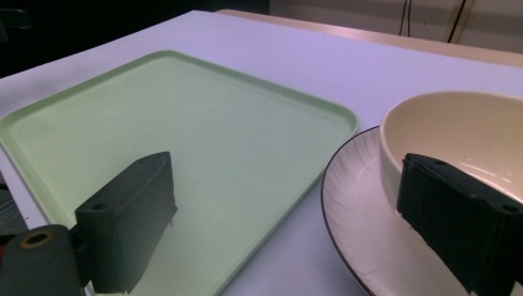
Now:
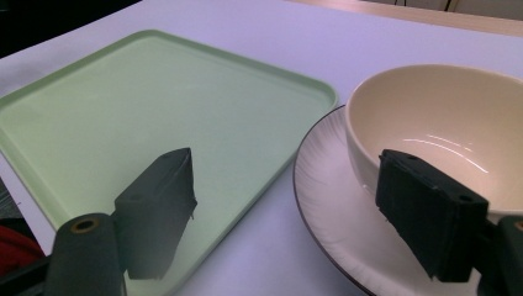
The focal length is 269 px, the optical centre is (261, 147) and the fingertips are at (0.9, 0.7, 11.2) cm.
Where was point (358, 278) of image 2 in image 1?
out of view
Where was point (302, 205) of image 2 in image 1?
[332, 230]
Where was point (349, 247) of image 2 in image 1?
[384, 279]
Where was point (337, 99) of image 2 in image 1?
[358, 125]
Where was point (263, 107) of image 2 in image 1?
[282, 130]
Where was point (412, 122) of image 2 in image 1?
[444, 149]
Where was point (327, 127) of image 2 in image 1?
[352, 152]
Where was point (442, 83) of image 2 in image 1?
[476, 110]
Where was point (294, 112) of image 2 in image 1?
[314, 136]
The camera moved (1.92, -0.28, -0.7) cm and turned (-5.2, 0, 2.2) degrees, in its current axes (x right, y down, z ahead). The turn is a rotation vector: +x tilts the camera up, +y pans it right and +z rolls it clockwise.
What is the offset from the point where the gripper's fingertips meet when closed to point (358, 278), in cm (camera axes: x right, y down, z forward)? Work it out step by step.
Match in image 1: out of view, so can't triangulate
Depth by eye ≈ 15.1 cm
Right of the camera = (x − centre x) × depth ÷ focal length = (358 − 261) × 15.1 ÷ 269 = 5.4 cm
Down from the camera = (y − centre y) × depth ÷ focal length = (278 − 147) × 15.1 ÷ 269 = 7.4 cm
Offset = (right, down, depth) − fingertips = (5.4, 7.4, 15.1) − (0.9, 0.7, 11.2) = (4.5, 6.7, 3.9) cm
Between the fingers? no
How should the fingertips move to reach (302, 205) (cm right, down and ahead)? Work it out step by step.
Match in image 1: (332, 230)
Lens distortion: small
Corrected for the turn = (332, 230) rotated by (5.2, 0, -2.2) degrees = (333, 201)
Parallax in x = 333 − 302 = 31 px
Pixels from centre = 333 − 261 = 72 px
Depth = (focal length × move right − pixels from centre × move ahead) ÷ parallax = (269 × 1.92 − 72 × (-0.7)) ÷ 31 = (516.48 − (-50.4)) ÷ 31 = 566.88 ÷ 31 = 18.3 cm
Right of the camera = (x − centre x) × depth ÷ focal length = (302 − 261) × 18.3 ÷ 269 = 2.8 cm
Down from the camera = (y − centre y) × depth ÷ focal length = (205 − 147) × 18.3 ÷ 269 = 3.9 cm
Offset = (right, down, depth) − fingertips = (2.8, 3.9, 18.3) − (0.9, 0.7, 11.2) = (1.9, 3.2, 7.1) cm
Between the fingers? no
